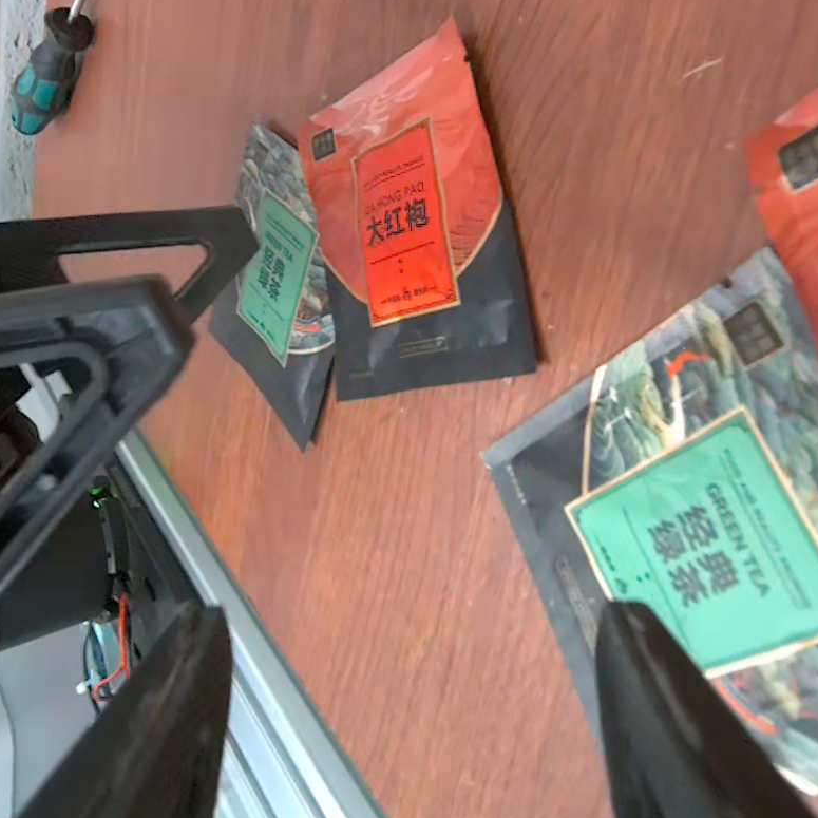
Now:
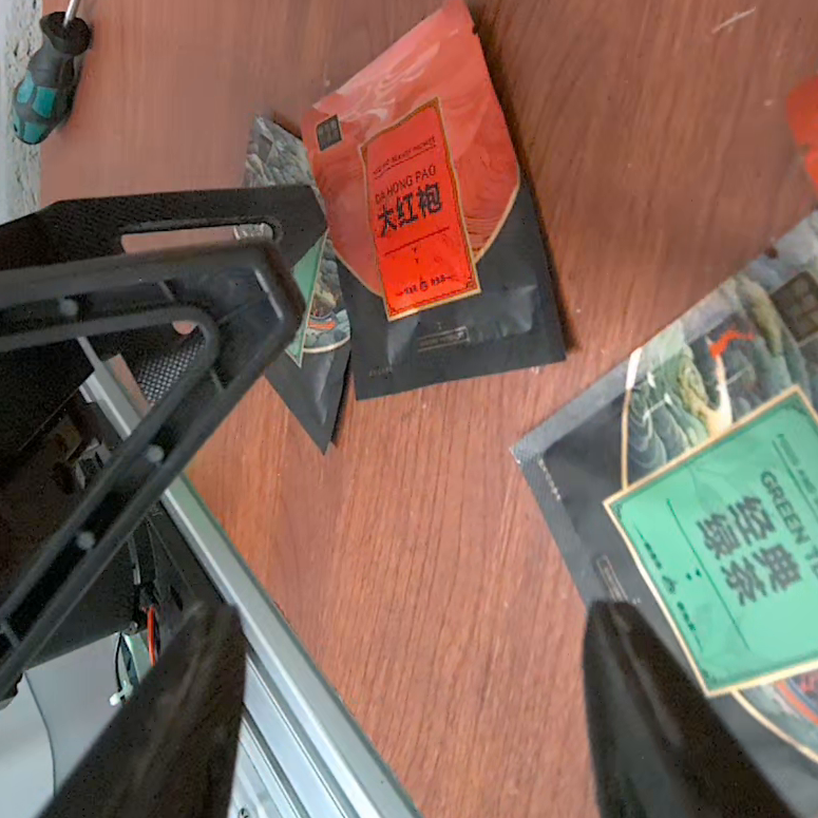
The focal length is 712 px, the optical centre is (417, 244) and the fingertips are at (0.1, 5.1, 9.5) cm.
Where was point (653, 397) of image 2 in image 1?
[615, 411]
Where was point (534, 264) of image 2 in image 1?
[511, 280]
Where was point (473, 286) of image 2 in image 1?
[453, 298]
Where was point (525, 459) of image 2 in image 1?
[494, 464]
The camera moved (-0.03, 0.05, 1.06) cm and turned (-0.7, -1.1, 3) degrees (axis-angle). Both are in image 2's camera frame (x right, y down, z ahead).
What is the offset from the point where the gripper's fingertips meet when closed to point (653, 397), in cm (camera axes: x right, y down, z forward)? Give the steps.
Match in image 1: (615, 411)
Lens distortion: small, but non-square pixels can throw off triangulation
Depth ~ 14.7 cm
Right of the camera ~ 4.9 cm
Down from the camera ~ 2.9 cm
Offset = (right, down, depth) - fingertips = (4.9, 2.9, 14.7) - (0.1, 5.1, 9.5) = (4.8, -2.2, 5.2) cm
Between the fingers? no
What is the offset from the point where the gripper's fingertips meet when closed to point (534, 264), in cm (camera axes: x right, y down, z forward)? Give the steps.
Match in image 1: (511, 280)
Lens distortion: small
Corrected for the turn = (511, 280) rotated by (0.7, 1.1, -3) degrees = (526, 266)
Parallax in x = 526 - 534 = -8 px, too small to triangulate
Depth ~ 17.0 cm
Right of the camera = (x - centre x) * depth / focal length = (534 - 417) * 17.0 / 712 = 2.8 cm
Down from the camera = (y - centre y) * depth / focal length = (264 - 244) * 17.0 / 712 = 0.5 cm
Offset = (right, down, depth) - fingertips = (2.8, 0.5, 17.0) - (0.1, 5.1, 9.5) = (2.7, -4.6, 7.5) cm
Between the fingers? no
